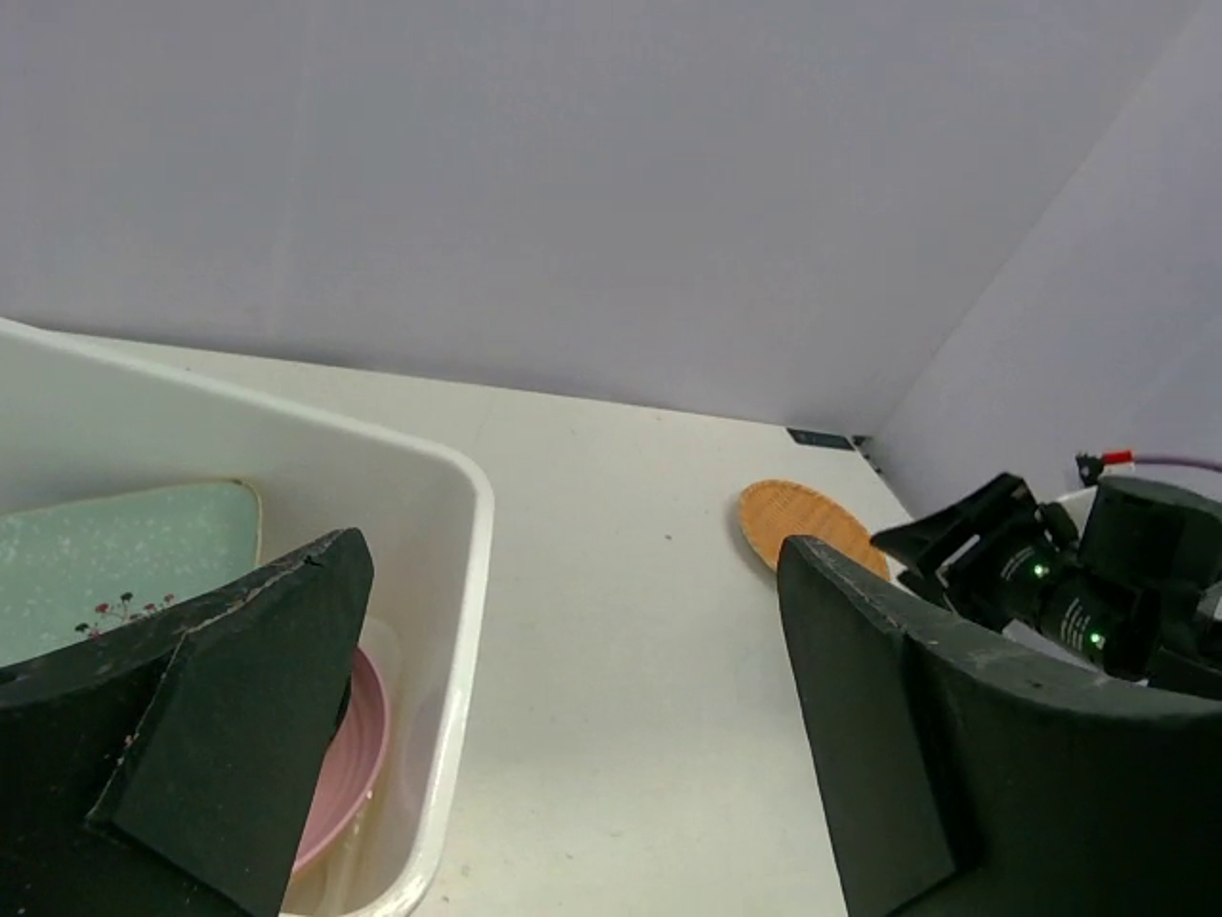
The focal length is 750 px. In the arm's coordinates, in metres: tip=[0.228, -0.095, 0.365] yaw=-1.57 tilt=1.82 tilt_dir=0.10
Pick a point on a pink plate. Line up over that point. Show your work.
Pink plate: pixel (354, 759)
Spot straight below the gripper: below the picture
Gap right in the picture: about -0.022 m
Gap up in the picture: about 0.115 m
Picture right, in the arm's axes = (cos(yaw), sin(yaw)) = (cos(-1.57), sin(-1.57)) = (0.001, -1.000)
Picture up, in the arm's axes = (-sin(yaw), cos(yaw)) = (1.000, 0.001)
Move = gap right * picture right + gap up * picture up = -0.022 * (0.001, -1.000) + 0.115 * (1.000, 0.001) = (0.115, 0.022) m
Target = tip + move = (0.228, -0.095) + (0.115, 0.022) = (0.343, -0.073) m
Distance to move = sqrt(0.115^2 + 0.022^2) = 0.117 m
Lined up already (within 0.02 m)? 0.117 >= 0.02, so no
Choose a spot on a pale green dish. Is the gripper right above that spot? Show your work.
Pale green dish: pixel (90, 564)
Spot straight below the gripper: below the picture
Gap right in the picture: about -0.188 m
Gap up in the picture: about 0.186 m
Picture right, in the arm's axes = (cos(yaw), sin(yaw)) = (cos(-1.57), sin(-1.57)) = (0.001, -1.000)
Picture up, in the arm's axes = (-sin(yaw), cos(yaw)) = (1.000, 0.001)
Move = gap right * picture right + gap up * picture up = -0.188 * (0.001, -1.000) + 0.186 * (1.000, 0.001) = (0.186, 0.188) m
Target = tip + move = (0.228, -0.095) + (0.186, 0.188) = (0.414, 0.093) m
Distance to move = sqrt(0.186^2 + 0.188^2) = 0.264 m
Lined up (within 0.02 m)? 0.264 >= 0.02, so no
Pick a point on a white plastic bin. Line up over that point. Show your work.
White plastic bin: pixel (100, 421)
Spot straight below the gripper: below the picture
Gap right in the picture: about -0.214 m
Gap up in the picture: about 0.246 m
Picture right, in the arm's axes = (cos(yaw), sin(yaw)) = (cos(-1.57), sin(-1.57)) = (0.001, -1.000)
Picture up, in the arm's axes = (-sin(yaw), cos(yaw)) = (1.000, 0.001)
Move = gap right * picture right + gap up * picture up = -0.214 * (0.001, -1.000) + 0.246 * (1.000, 0.001) = (0.246, 0.214) m
Target = tip + move = (0.228, -0.095) + (0.246, 0.214) = (0.474, 0.119) m
Distance to move = sqrt(0.246^2 + 0.214^2) = 0.326 m
Lined up already (within 0.02 m)? 0.326 >= 0.02, so no
